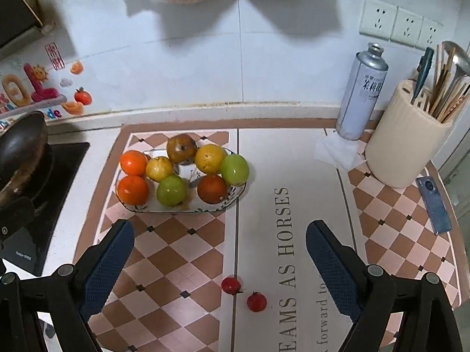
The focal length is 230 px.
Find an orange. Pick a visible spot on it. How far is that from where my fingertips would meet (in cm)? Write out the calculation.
Where the fingertips would meet: at (221, 221), depth: about 12.9 cm
Orange: at (132, 188), depth: about 41.1 cm
Forward = object depth - fingertip depth = 41.1 - 12.9 = 28.2 cm
Right of the fingertips: about -16.5 cm
Down from the fingertips: about 2.1 cm
Distance = sqrt(forward^2 + right^2 + down^2) = sqrt(28.2^2 + (-16.5)^2 + 2.1^2) = 32.7 cm
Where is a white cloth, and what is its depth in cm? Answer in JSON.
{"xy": [337, 151], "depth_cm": 47.5}
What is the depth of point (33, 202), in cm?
43.5
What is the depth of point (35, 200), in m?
0.44
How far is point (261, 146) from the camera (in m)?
0.52
